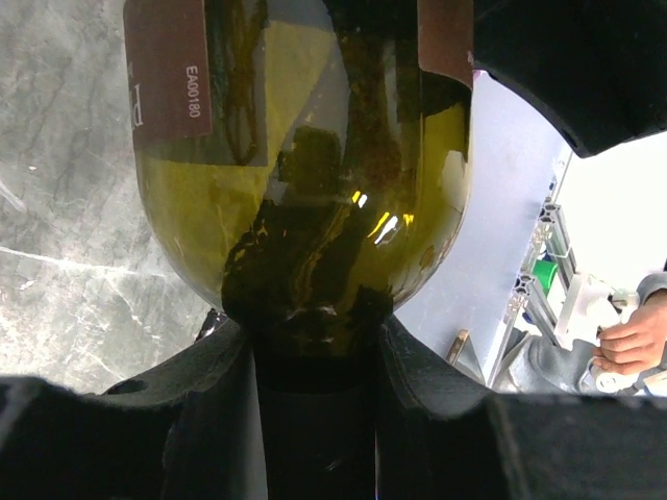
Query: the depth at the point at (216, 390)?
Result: about 7.7 centimeters
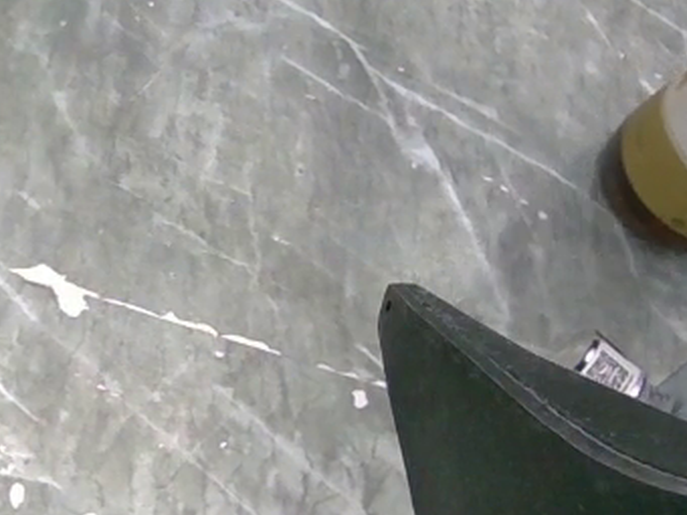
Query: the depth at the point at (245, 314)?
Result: about 37.3 centimeters
